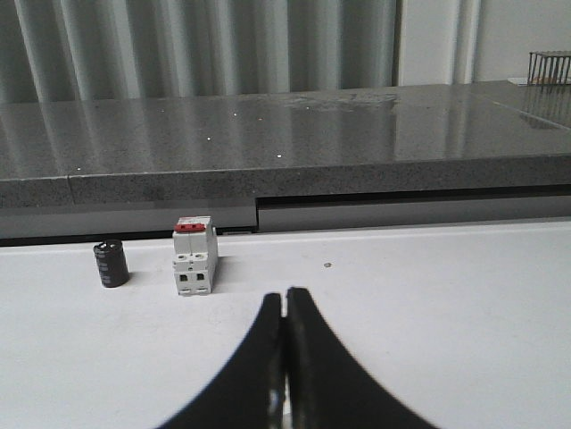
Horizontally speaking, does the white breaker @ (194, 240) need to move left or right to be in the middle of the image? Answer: right
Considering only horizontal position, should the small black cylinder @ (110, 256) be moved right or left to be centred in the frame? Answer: right
